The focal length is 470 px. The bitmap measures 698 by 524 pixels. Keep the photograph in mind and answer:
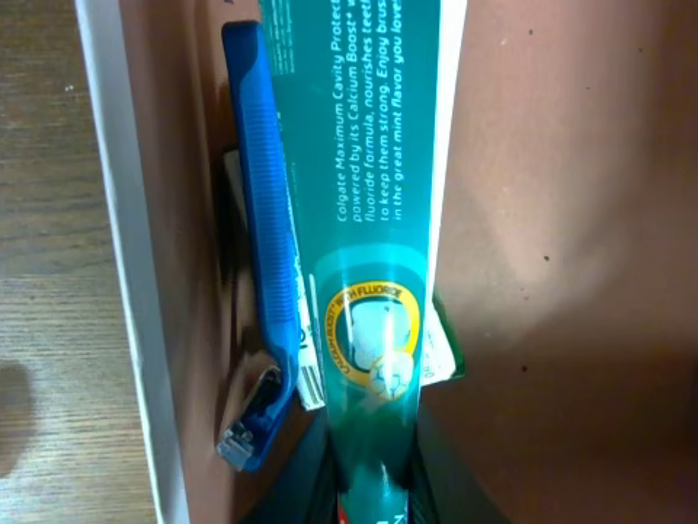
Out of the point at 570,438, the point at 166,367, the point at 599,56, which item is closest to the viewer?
the point at 166,367

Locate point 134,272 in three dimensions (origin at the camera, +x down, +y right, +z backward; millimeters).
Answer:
(2, -36, -81)

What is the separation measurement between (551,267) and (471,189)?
45 millimetres

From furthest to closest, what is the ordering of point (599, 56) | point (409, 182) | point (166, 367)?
point (599, 56) → point (166, 367) → point (409, 182)

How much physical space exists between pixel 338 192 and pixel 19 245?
0.152 meters

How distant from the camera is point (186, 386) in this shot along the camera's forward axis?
4.11 inches

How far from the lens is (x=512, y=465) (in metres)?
0.198

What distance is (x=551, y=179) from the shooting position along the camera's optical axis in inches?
6.66

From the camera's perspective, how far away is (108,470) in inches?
7.45

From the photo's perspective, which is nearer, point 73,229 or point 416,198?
point 416,198

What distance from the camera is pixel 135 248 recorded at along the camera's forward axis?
8.1cm

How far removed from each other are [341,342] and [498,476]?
6.52 inches

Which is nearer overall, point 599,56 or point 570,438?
point 599,56

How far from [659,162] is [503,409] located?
114 mm

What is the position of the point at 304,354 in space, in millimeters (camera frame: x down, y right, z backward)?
(28, -13, -145)

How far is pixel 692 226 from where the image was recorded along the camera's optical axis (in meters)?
0.177

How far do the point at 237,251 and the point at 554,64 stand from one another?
128 millimetres

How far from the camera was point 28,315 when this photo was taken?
171 mm

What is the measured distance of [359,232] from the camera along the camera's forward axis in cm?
6.2

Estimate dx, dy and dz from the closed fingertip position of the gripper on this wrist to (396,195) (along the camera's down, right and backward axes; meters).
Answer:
(-0.042, 0.001, 0.035)

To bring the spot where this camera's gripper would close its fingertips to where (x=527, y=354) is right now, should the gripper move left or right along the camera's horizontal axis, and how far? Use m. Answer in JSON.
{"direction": "right", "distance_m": 0.067}

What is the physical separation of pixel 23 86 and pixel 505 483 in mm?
227

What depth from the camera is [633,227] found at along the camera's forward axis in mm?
176

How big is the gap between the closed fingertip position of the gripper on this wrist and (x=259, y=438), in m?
0.047

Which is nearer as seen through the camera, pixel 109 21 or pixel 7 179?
pixel 109 21

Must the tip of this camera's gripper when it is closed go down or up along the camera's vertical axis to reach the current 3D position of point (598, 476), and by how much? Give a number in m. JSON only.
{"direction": "down", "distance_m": 0.056}

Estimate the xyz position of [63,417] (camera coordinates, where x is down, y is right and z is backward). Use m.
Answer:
(0.058, -0.107, -0.182)
